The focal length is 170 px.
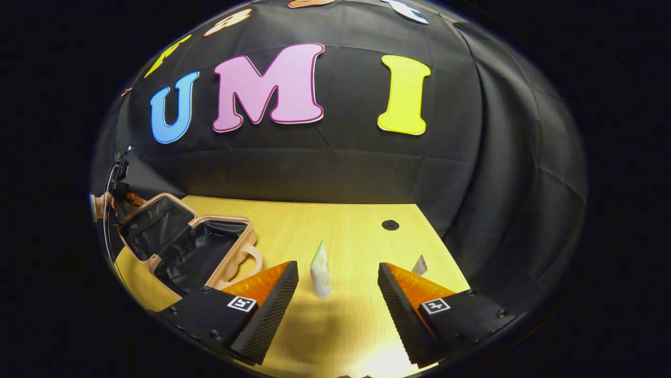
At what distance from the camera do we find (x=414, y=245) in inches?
15.77

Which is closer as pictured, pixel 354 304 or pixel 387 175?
pixel 354 304

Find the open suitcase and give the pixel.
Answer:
(188, 247)

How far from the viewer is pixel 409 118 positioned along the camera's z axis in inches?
16.69

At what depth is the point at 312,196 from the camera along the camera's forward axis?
1.963ft

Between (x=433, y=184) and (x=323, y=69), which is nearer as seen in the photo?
(x=323, y=69)

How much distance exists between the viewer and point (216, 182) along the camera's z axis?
552mm

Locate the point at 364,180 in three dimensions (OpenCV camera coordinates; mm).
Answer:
(95, -50, 551)

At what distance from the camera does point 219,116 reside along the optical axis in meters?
0.382

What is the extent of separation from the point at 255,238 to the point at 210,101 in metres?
0.515

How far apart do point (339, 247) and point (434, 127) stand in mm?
505

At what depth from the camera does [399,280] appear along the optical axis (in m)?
0.107

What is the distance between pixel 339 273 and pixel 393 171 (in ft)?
1.281

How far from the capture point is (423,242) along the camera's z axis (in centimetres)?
40.7

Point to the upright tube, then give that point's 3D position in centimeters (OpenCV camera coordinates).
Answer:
(321, 270), at (-2.2, 12.6, 22.2)

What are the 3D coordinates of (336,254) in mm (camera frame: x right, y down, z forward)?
(1, 168, 392)

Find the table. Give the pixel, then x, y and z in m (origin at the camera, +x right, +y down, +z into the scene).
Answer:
(346, 220), at (0.032, 0.096, 0.526)

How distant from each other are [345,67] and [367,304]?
2.091 feet

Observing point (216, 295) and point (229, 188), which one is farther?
point (229, 188)

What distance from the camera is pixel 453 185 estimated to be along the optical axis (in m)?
0.551
